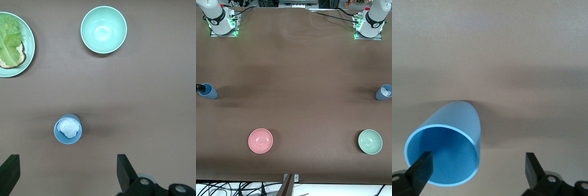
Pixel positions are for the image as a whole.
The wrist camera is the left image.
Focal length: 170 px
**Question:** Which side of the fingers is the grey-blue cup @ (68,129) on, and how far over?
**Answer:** 2.3cm left

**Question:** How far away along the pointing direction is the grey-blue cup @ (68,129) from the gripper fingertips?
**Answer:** roughly 33.1cm

